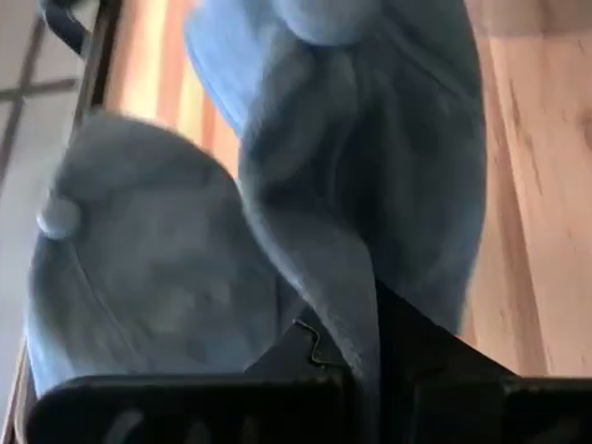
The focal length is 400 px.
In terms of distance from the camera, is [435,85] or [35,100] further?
[35,100]

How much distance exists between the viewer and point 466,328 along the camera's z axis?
11.26 inches

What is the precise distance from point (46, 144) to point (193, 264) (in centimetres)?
187.9

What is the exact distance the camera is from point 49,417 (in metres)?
0.037

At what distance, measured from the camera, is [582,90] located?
1.015ft

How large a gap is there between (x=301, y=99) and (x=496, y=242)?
255 mm

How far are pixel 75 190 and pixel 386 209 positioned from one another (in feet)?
0.487

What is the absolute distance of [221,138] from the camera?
40.3 centimetres

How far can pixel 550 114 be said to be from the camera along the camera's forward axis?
1.023ft

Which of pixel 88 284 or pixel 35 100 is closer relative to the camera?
pixel 88 284

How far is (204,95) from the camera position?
0.426 meters

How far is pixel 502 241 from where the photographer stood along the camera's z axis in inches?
11.64

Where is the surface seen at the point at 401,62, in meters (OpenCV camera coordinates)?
(0.027, -0.041, 0.101)

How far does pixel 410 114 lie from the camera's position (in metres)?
0.107

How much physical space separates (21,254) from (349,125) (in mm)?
1849

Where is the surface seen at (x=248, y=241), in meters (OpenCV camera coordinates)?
(-0.022, 0.009, 0.188)

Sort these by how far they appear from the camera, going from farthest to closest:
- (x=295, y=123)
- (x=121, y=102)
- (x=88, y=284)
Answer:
1. (x=121, y=102)
2. (x=88, y=284)
3. (x=295, y=123)

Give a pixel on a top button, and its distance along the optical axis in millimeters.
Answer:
[59, 218], 183 millimeters
